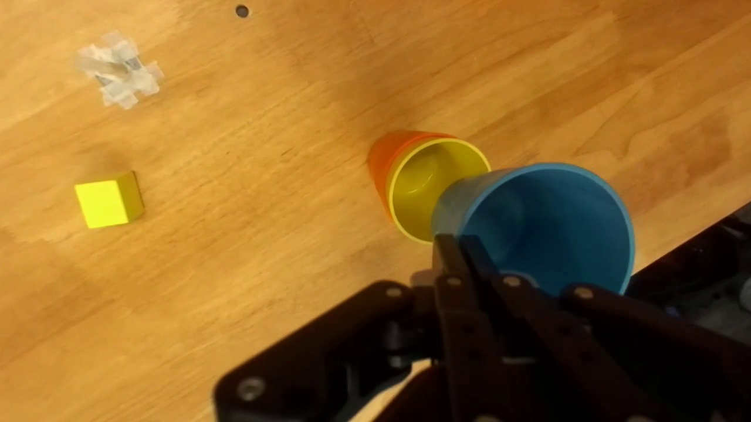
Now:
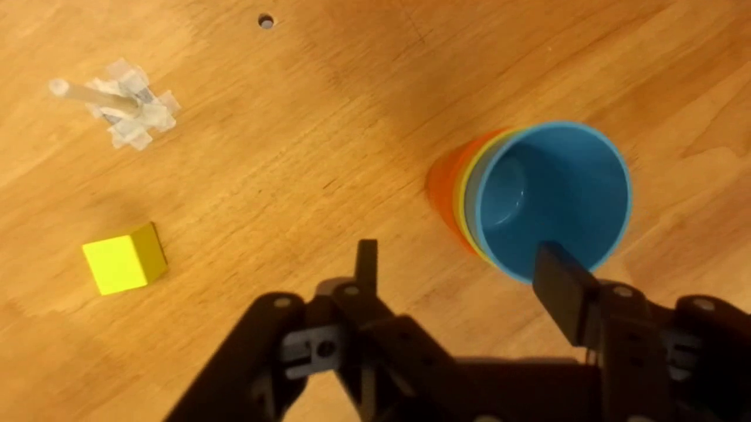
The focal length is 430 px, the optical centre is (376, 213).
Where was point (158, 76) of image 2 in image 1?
[146, 48]
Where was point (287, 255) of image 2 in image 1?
[247, 208]
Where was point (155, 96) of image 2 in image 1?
[142, 65]
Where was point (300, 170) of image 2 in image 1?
[262, 138]
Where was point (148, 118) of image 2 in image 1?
[135, 82]
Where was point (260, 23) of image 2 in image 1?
[237, 13]
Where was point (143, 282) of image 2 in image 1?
[124, 221]
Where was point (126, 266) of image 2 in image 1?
[112, 206]
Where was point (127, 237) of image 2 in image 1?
[113, 181]
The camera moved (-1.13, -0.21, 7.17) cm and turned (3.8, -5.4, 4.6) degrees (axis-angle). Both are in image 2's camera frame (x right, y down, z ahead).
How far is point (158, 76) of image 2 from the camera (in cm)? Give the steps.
Match in image 1: (146, 48)
Lens distortion: small
With the camera's turn undone = (146, 48) rotated by (-3.8, 5.4, -4.6) degrees = (189, 102)
Parallax in x = 189 − 158 = 31 px
Pixels from centre = 189 − 376 = -187 px
Depth = (focal length × move right − pixels from centre × move ahead) ÷ parallax = (430 × (-1.13) − (-187) × 7.17) ÷ 31 = (-485.9 − (-1340.79)) ÷ 31 = 854.89 ÷ 31 = 27.6 cm
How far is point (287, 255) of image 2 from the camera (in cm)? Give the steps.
Match in image 1: (247, 208)
Lens distortion: small
With the camera's turn undone = (247, 208) rotated by (-3.8, 5.4, -4.6) degrees = (291, 245)
Parallax in y = 245 − 255 = -10 px
Pixels from centre = 245 − 213 = 32 px
Depth = (focal length × move down − pixels from centre × move ahead) ÷ parallax = (430 × (-0.21) − 32 × 7.17) ÷ (-10) = (-90.3 − 229.44) ÷ (-10) = -319.74 ÷ (-10) = 32.0 cm
